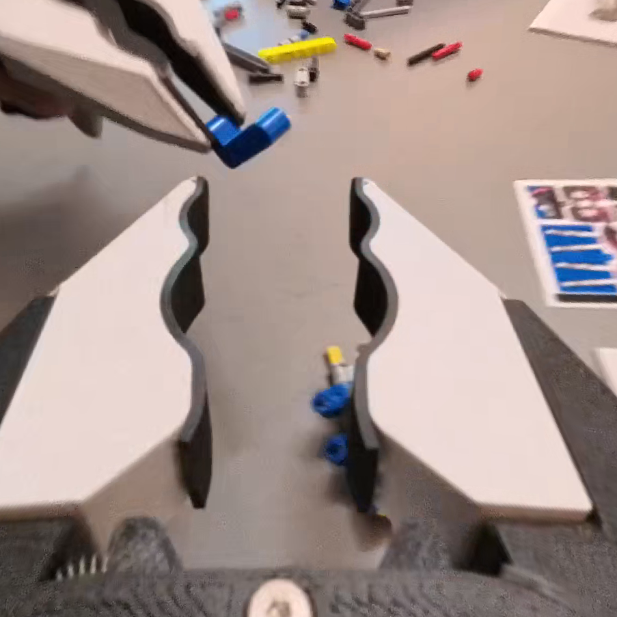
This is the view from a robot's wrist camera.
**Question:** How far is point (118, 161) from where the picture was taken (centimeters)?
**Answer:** 31.7 centimeters

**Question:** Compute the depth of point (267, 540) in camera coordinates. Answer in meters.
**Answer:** 0.193 meters

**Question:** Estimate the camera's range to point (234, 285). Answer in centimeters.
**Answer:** 25.6 centimeters

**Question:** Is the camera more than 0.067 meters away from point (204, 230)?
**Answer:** yep

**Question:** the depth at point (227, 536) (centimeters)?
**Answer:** 19.5 centimeters

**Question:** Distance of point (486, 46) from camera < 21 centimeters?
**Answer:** nope

